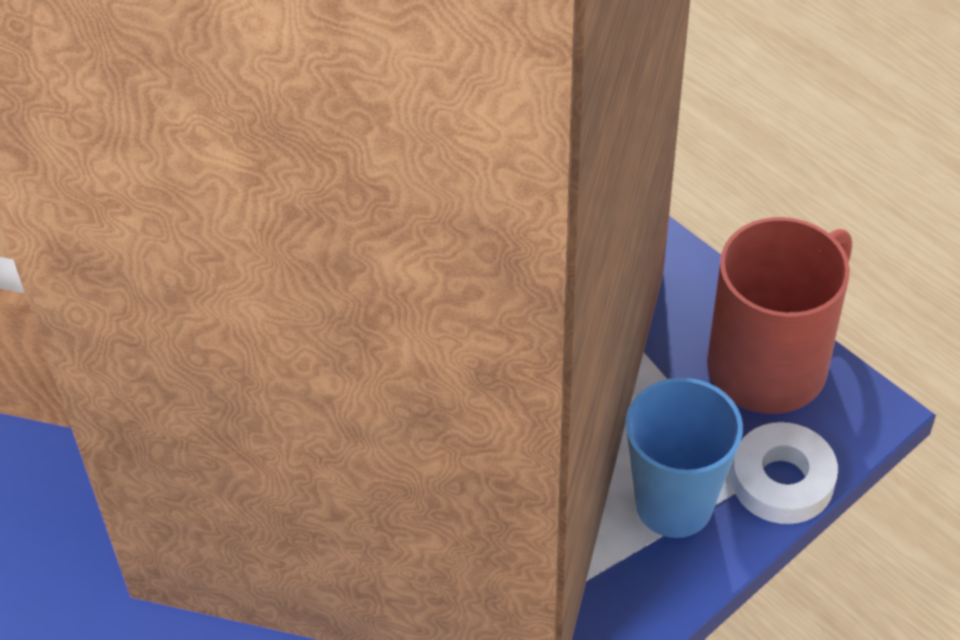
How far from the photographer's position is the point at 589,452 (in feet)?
3.450

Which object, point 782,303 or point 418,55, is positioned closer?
point 418,55

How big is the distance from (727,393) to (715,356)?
1.16 inches

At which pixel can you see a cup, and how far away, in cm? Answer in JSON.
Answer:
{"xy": [682, 441], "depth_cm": 122.0}

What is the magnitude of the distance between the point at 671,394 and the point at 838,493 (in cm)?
14.8

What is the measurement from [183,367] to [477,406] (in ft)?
0.532

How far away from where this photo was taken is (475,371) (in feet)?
2.937

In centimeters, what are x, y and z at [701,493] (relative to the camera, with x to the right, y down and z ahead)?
(14.2, 11.1, 116.3)

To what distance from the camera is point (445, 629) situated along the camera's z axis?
44.07 inches

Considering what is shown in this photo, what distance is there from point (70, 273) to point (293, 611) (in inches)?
12.87

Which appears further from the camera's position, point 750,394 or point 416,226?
point 750,394

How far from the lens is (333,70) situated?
752 mm

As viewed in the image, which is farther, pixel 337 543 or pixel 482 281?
pixel 337 543

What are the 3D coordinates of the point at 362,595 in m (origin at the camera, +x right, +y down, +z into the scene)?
(-0.072, 0.169, 1.112)

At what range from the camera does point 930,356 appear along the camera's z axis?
2.052m

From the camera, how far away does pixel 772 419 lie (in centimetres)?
127.7

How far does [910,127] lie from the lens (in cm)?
227.0

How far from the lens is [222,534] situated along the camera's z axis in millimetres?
1096
